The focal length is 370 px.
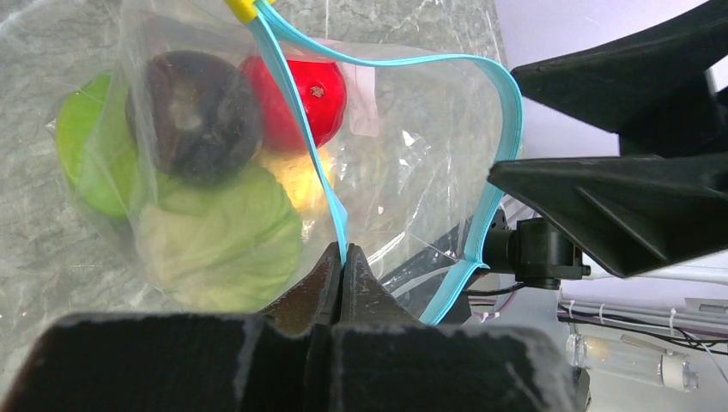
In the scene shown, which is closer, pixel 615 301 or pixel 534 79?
pixel 534 79

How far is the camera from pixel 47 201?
0.755 ft

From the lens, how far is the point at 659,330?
2.151 ft

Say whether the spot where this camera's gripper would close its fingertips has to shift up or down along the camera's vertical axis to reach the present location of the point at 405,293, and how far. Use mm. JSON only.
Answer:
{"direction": "down", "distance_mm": 87}

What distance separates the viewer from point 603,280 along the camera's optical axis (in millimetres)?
717

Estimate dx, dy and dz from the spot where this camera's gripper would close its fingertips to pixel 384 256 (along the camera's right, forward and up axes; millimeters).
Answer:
(31, 289, -39)

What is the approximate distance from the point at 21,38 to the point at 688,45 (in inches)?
14.40

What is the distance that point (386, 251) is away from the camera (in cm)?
44.1

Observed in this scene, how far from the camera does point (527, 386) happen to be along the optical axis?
0.030m

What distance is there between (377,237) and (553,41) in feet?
1.622

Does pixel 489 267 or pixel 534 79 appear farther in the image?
pixel 489 267

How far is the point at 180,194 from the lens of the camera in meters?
0.204

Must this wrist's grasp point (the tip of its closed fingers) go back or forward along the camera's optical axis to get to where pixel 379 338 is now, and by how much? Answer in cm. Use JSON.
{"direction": "back", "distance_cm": 11.7}

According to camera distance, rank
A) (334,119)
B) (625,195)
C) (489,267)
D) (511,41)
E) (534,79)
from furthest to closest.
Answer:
(511,41) → (489,267) → (334,119) → (534,79) → (625,195)

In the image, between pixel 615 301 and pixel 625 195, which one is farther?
pixel 615 301

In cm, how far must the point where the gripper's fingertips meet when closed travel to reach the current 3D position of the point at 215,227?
9.3

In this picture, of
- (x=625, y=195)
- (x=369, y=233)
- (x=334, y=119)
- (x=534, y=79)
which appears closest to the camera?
(x=625, y=195)

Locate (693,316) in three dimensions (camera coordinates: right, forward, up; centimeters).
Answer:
(57.2, 63.5, -18.7)

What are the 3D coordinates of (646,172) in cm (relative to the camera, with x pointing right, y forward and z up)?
(10.7, 13.9, 1.4)

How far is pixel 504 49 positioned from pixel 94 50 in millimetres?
657

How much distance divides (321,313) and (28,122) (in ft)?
0.849

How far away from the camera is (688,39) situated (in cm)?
16.5

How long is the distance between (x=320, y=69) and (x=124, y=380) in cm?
22.4

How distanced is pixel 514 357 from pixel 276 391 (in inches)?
1.07

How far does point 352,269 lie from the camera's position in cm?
11.1

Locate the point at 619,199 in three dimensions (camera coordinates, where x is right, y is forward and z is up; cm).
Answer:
(10.9, 15.6, 0.4)

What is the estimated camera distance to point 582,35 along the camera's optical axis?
0.605 m
